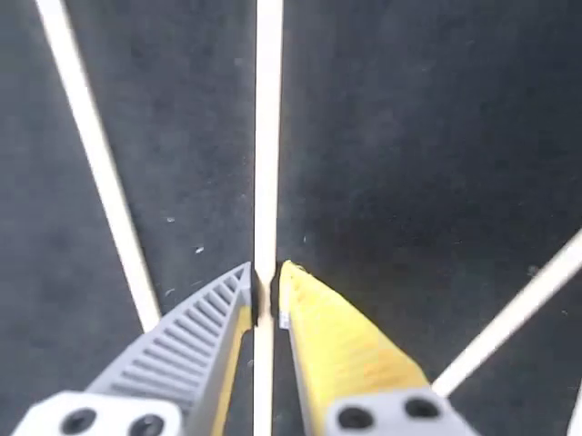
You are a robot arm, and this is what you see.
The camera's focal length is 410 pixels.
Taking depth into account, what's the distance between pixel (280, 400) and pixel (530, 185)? 0.127 metres
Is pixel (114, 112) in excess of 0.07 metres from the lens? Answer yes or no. Yes
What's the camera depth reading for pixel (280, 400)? 0.174 metres
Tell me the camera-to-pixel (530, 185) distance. 0.144 metres
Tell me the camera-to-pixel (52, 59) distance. 0.142 metres
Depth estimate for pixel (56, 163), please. 0.153 metres
